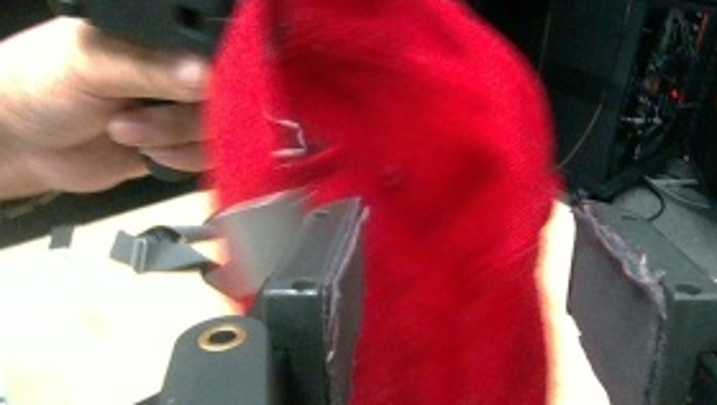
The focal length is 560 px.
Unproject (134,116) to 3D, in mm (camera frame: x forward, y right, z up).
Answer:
(205, -78, 30)

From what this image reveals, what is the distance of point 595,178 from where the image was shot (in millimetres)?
1809

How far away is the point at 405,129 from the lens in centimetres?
12.1

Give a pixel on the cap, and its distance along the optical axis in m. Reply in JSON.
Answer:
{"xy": [408, 170], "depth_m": 0.122}

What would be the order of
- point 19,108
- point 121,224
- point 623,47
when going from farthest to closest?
1. point 623,47
2. point 121,224
3. point 19,108

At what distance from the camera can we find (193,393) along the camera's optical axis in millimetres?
58

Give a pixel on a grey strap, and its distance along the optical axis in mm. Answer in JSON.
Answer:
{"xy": [149, 249], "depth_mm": 581}

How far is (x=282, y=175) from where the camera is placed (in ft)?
0.365

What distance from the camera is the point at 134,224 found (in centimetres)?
65.6

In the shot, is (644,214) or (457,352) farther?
(644,214)

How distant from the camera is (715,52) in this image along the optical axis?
186.1 centimetres

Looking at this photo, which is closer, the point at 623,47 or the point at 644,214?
the point at 623,47

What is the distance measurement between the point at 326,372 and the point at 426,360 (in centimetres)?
4.9

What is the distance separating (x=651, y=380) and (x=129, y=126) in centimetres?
18.8

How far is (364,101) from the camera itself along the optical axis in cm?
12.1

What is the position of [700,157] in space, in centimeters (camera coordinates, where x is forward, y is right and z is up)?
(190.8, 124.2, 16.4)

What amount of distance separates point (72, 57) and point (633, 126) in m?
1.994

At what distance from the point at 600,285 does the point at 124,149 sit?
20.4 cm

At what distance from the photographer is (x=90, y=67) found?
19.0 cm
